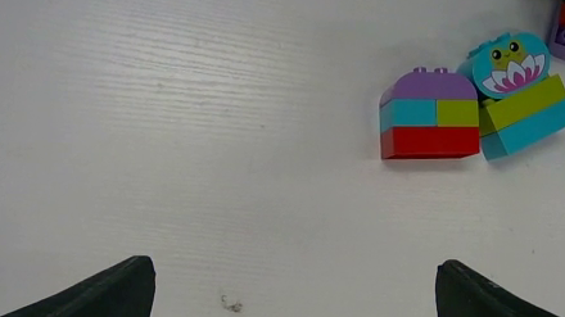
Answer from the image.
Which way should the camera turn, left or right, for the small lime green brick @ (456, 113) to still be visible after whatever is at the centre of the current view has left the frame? Right.
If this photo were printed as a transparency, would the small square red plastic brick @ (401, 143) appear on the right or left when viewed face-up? Right.
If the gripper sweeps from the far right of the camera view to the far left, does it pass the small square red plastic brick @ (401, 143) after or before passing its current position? Before.
